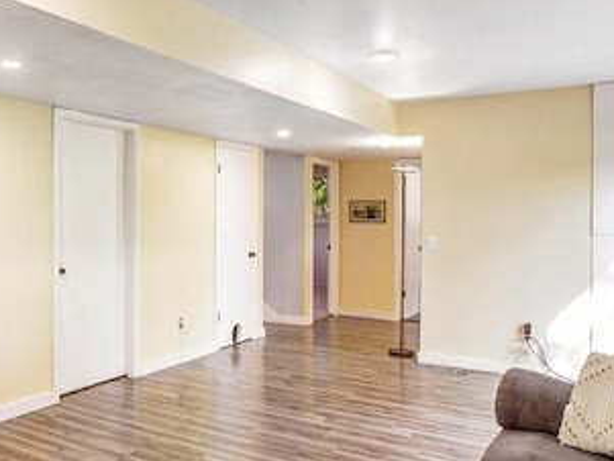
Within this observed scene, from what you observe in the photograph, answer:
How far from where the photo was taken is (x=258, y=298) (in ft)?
23.1

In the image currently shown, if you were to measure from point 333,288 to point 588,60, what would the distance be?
484 cm

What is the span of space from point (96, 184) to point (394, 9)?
2772 mm

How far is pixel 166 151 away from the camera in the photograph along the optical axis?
5429 millimetres

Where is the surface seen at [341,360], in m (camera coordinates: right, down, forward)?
(0.29, 1.25, 6.03)

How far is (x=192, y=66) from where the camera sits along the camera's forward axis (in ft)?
9.93

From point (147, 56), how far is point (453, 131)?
12.3 feet

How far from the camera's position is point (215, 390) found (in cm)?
484

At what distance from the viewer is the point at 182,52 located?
2.91 metres

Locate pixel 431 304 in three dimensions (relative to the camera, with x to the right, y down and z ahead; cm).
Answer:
(112, 70, 605)

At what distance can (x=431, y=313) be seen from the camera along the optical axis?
6.06 meters

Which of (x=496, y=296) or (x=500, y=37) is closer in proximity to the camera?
(x=500, y=37)

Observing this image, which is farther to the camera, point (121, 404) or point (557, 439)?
point (121, 404)

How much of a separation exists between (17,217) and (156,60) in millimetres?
1837

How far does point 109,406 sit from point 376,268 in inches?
192

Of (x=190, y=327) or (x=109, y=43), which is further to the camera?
(x=190, y=327)

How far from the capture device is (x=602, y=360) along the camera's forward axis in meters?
2.87

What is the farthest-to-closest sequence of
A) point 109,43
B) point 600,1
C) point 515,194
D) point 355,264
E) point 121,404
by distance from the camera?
1. point 355,264
2. point 515,194
3. point 121,404
4. point 600,1
5. point 109,43

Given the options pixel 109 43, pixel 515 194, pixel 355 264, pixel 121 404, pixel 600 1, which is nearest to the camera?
pixel 109 43

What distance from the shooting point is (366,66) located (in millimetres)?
4544

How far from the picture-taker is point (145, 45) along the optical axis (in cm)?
268

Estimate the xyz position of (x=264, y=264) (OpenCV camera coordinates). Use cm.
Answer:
(-59, 43, 774)

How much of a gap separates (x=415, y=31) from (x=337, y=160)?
4.83 m
